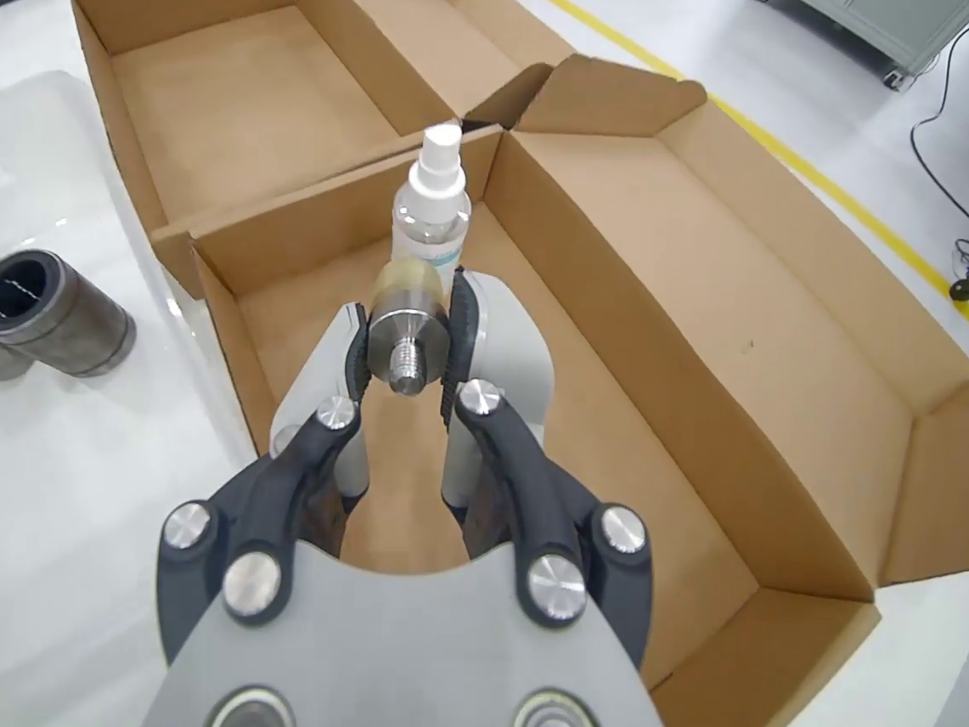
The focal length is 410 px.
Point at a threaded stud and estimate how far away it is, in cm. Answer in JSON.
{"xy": [402, 333], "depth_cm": 11.5}
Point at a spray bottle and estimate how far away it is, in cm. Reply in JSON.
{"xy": [430, 207], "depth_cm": 18.6}
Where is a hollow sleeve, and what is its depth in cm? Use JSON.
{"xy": [52, 315], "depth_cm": 19.8}
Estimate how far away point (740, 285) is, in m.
0.27
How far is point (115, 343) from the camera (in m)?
0.24
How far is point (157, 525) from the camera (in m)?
0.22
